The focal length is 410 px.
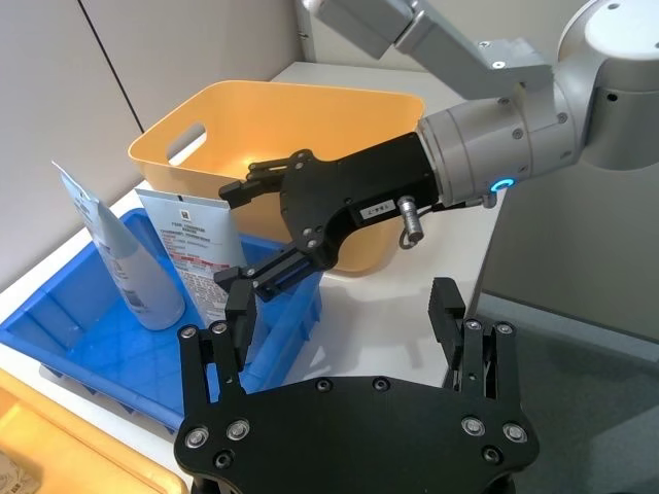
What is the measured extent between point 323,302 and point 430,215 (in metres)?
0.18

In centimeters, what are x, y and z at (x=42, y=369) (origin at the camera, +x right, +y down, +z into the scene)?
(-28.2, 12.1, 39.5)

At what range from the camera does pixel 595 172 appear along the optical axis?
80.9 cm

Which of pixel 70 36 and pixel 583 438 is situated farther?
pixel 583 438

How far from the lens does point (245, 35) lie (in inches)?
29.16

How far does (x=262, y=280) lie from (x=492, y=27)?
2.322 ft

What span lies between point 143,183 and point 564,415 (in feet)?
3.60

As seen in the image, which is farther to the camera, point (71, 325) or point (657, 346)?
point (657, 346)

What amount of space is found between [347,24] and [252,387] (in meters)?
0.23

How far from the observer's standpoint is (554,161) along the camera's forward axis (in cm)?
21.8

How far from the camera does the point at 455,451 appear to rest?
0.10 meters

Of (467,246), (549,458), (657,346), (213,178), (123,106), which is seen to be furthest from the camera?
(657,346)

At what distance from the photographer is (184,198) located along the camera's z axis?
26.5cm

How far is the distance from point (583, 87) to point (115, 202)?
59.4 centimetres

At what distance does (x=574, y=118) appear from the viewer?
20.4 centimetres

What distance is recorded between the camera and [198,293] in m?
0.32

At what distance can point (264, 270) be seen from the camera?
238 millimetres

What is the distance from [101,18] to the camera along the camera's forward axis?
495 millimetres

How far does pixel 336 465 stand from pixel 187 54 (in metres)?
0.69

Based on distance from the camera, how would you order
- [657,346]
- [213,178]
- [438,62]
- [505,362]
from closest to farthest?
[505,362] < [438,62] < [213,178] < [657,346]

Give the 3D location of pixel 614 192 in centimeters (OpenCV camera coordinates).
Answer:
(58.6, -11.2, 82.2)

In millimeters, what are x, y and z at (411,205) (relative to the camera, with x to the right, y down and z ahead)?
(48, -24, 233)

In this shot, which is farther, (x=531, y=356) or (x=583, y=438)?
(x=531, y=356)
